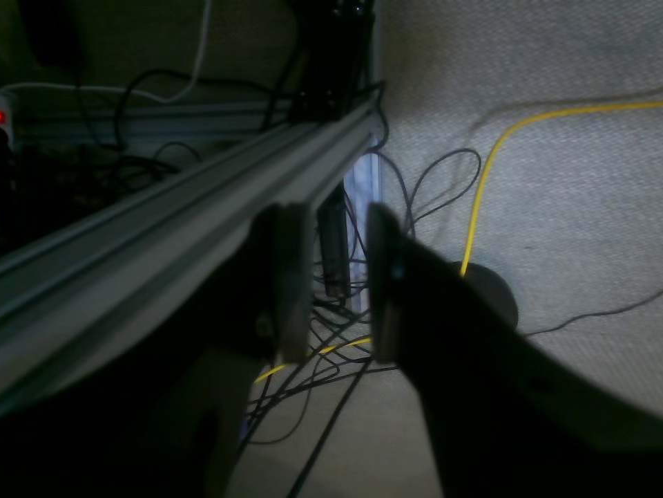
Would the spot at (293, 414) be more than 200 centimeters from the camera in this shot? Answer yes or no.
No.
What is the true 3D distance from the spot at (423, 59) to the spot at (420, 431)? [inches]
I get 34.0 inches.
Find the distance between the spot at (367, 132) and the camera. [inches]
I'd say 20.7 inches.
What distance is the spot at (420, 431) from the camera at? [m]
The spot at (420, 431) sits about 0.975 meters away.
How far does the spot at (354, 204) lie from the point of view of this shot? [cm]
Maybe 68.7 centimeters.
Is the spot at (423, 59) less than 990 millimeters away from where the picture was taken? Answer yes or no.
Yes.
